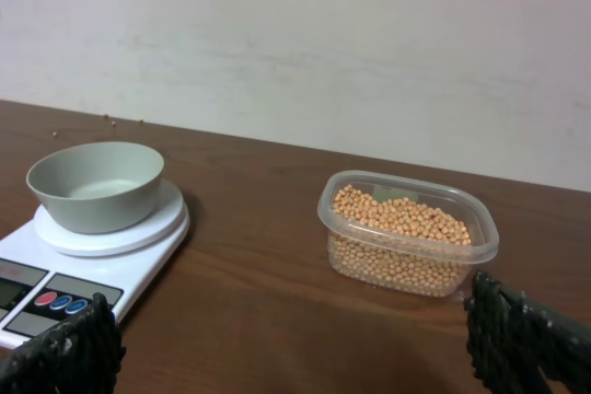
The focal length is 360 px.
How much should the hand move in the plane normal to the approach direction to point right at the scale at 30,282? left 0.210 metres, down 0.117 metres
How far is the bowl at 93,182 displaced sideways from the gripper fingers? left 0.207 metres
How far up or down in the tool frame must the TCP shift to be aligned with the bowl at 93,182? down 0.076 metres
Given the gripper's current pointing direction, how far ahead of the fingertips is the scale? approx. 0.163 metres
